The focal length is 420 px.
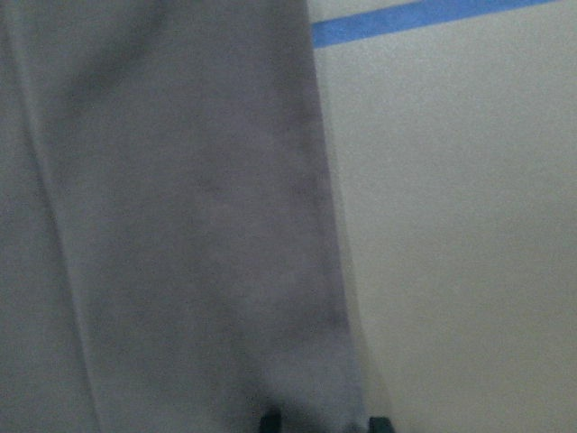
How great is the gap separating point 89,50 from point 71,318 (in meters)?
0.11

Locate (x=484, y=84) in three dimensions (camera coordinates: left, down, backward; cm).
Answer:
(-7.3, -4.9, -15.6)

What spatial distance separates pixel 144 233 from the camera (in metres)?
0.17

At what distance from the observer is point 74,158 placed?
0.17 metres

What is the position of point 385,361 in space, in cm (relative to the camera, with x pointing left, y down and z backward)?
(-3.7, 5.6, -15.9)

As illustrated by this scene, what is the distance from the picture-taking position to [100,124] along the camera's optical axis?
6.70 inches

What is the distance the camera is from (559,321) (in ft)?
0.50

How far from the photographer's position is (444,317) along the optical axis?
0.16 metres

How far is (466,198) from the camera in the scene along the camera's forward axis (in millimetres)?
156

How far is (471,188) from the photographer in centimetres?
15.6

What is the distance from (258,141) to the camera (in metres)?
0.16

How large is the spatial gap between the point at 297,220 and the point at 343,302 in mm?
36

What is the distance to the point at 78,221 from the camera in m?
0.17

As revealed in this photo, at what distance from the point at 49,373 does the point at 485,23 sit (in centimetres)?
22.3

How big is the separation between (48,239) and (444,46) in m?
0.18

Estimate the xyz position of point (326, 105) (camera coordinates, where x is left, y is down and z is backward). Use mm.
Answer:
(-15, -43, -164)

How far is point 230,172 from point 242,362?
0.07m

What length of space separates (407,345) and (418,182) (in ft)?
0.20
